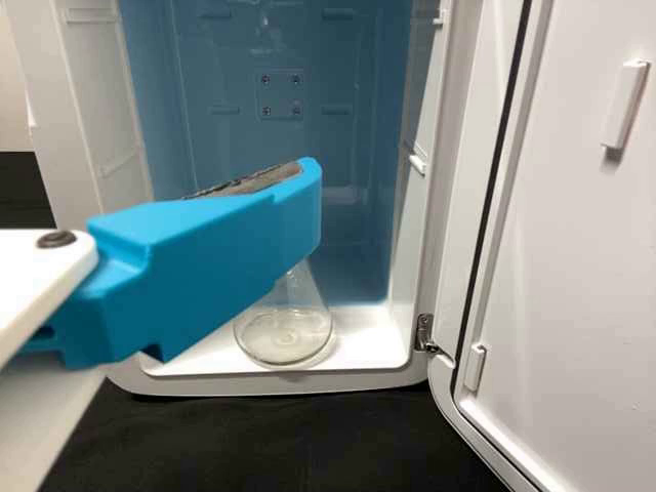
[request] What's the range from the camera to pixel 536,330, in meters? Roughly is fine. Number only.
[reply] 0.25
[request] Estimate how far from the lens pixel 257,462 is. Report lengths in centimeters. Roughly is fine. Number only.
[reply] 32
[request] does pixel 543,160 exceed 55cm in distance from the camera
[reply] No.
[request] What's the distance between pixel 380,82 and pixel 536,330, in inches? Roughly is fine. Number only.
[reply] 11
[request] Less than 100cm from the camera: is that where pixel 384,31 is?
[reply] Yes.
